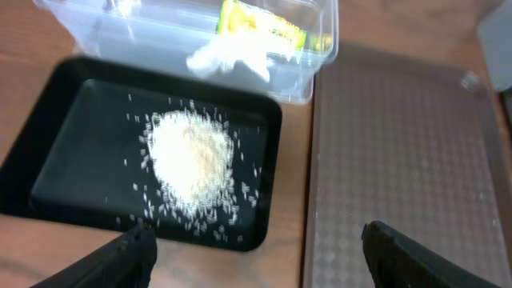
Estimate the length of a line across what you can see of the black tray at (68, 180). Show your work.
True size ≈ 27.7 cm
Edge pixels: (21, 132), (273, 172)
Apparent size = √((273 - 21)² + (172 - 132)²) = 255 px
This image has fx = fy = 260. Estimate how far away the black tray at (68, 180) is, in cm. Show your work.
Distance = focal length · true size / apparent size = 260 · 27.7 / 255 = 28.2 cm
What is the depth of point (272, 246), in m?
0.31
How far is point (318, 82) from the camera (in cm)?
39.3
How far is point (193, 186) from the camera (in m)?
0.31
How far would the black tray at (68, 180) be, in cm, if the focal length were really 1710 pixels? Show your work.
Distance = focal length · true size / apparent size = 1710 · 27.7 / 255 = 185.8 cm
